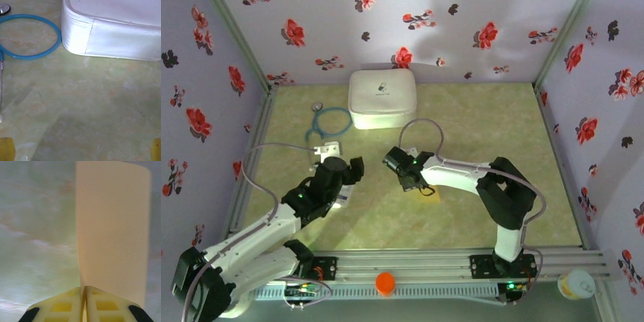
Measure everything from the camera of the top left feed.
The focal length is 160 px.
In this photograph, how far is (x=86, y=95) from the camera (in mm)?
305

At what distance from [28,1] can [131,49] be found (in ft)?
0.99

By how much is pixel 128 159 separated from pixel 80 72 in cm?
17.9

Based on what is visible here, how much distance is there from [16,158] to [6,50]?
0.659 ft

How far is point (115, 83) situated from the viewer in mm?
333

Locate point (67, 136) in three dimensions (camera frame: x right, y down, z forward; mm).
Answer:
(-21, 88, 257)

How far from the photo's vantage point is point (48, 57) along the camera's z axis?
0.34 m

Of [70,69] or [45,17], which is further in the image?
[45,17]

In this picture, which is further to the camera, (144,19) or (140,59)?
(140,59)

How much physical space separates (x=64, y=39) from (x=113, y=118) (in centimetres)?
19.2

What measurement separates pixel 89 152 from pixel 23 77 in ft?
0.58

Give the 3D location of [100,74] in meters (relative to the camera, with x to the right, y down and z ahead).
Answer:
(0.042, -0.012, 0.340)

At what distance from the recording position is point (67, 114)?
0.911 feet

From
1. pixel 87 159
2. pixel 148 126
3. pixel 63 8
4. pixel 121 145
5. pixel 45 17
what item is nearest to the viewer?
pixel 87 159

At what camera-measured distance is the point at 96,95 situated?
309mm

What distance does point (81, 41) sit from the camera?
330mm

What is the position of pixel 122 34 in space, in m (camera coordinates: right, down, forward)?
(0.080, -0.087, 0.315)

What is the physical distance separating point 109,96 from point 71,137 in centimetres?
10.8

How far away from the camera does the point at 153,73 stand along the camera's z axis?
1.206ft

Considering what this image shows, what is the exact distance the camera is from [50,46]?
14.21 inches

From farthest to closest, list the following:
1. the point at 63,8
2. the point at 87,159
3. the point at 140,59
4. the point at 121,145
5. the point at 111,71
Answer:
the point at 140,59
the point at 111,71
the point at 63,8
the point at 121,145
the point at 87,159

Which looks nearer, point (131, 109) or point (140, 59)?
point (131, 109)

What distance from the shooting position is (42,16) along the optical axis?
415 mm
